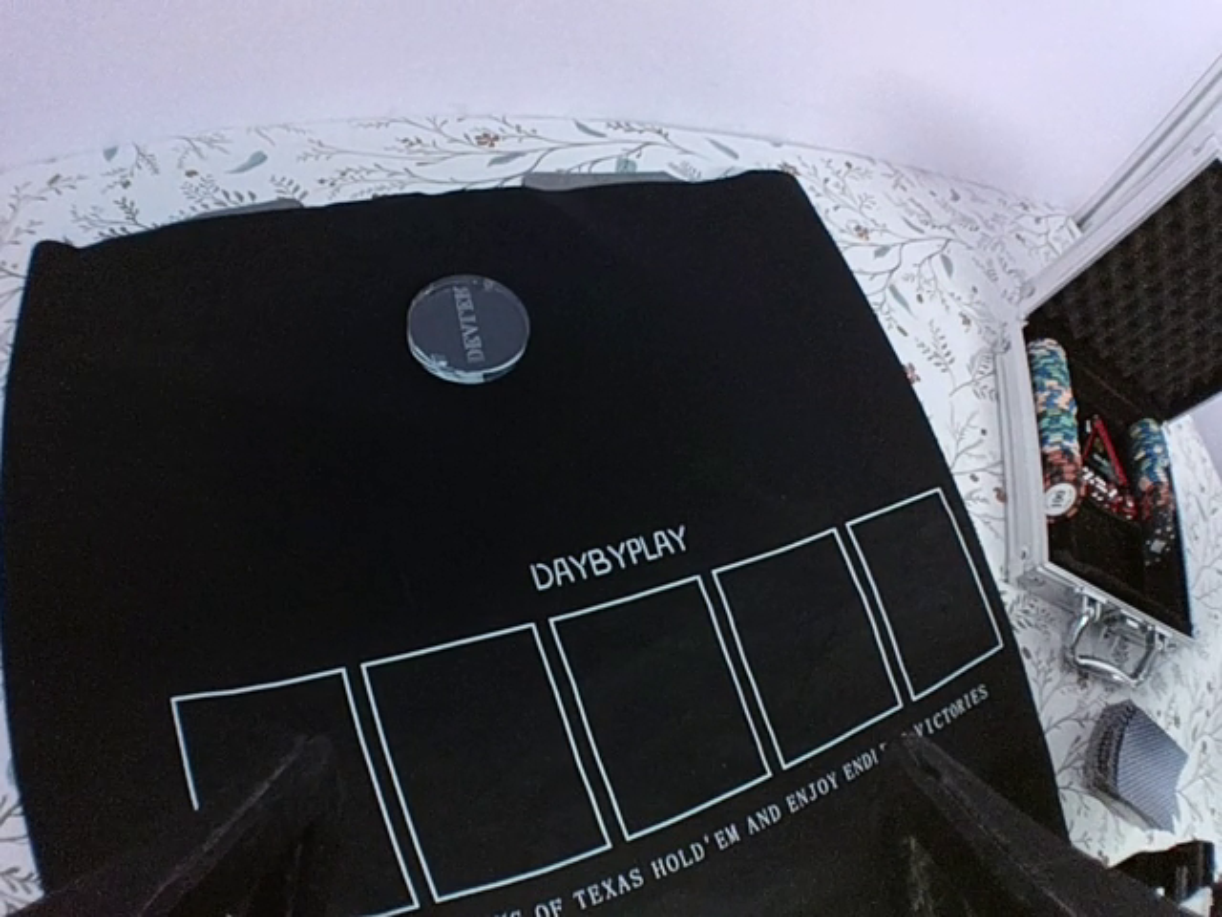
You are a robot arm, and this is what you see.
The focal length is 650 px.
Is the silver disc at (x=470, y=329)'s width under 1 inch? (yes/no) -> no
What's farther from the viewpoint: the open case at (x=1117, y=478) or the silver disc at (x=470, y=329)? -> the open case
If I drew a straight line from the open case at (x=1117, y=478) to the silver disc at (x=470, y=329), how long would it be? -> about 19.1 inches
